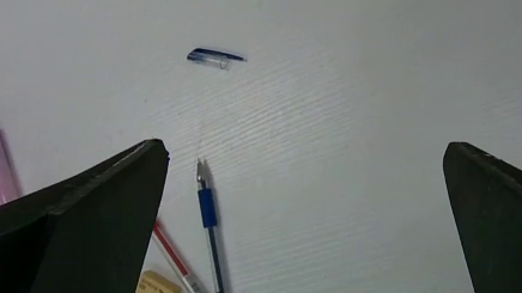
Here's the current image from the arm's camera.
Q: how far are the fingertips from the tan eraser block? 26.8 centimetres
